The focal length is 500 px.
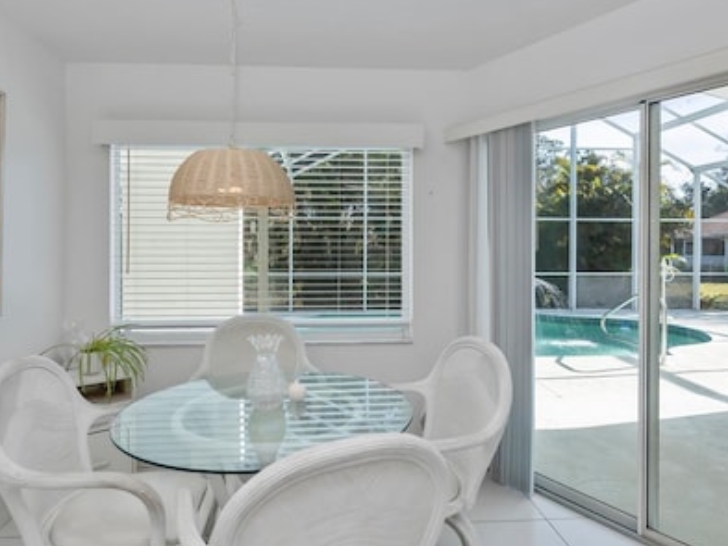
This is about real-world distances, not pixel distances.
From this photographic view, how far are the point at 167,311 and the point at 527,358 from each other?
2.22m

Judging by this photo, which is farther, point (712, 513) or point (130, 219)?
point (130, 219)

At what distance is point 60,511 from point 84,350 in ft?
3.78

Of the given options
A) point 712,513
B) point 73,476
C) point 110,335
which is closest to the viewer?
point 73,476

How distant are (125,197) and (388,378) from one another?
6.72 ft

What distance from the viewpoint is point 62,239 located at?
2985 mm

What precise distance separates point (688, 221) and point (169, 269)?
113 inches

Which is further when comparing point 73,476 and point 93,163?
point 93,163

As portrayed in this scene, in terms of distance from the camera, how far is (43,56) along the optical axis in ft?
8.94

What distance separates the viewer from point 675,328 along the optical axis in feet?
8.06

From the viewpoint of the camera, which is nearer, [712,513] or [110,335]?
[712,513]

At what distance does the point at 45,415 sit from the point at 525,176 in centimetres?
258

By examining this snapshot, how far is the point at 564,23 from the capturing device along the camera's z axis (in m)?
2.60

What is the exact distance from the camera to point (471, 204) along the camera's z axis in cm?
321

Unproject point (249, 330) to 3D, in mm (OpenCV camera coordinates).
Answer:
(-657, 323, 2815)

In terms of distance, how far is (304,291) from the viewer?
129 inches

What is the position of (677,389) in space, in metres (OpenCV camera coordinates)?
(1.46, 0.55, 2.45)

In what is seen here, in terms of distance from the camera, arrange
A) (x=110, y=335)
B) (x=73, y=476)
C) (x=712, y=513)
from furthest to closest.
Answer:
(x=110, y=335)
(x=712, y=513)
(x=73, y=476)

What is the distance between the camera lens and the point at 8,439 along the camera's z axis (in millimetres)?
1612

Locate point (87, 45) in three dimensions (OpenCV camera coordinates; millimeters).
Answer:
(-1578, -1301, 2752)

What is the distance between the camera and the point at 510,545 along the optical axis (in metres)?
2.42

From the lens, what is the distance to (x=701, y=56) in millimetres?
2121

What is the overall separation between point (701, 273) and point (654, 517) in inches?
46.5
